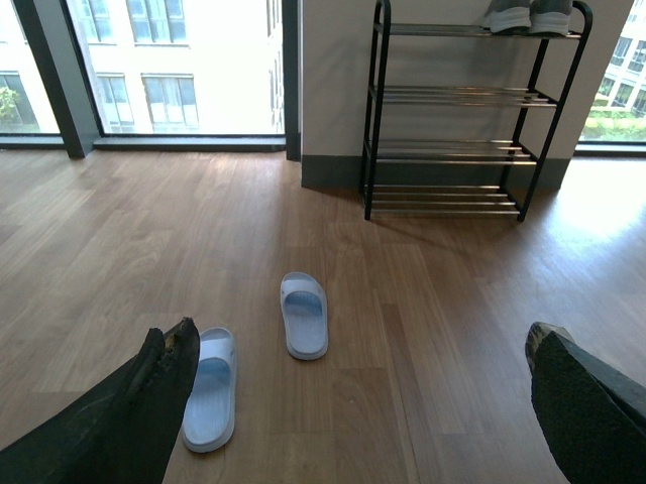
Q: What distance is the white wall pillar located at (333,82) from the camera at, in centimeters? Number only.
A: 114.8
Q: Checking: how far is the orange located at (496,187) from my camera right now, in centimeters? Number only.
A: Orange not visible.
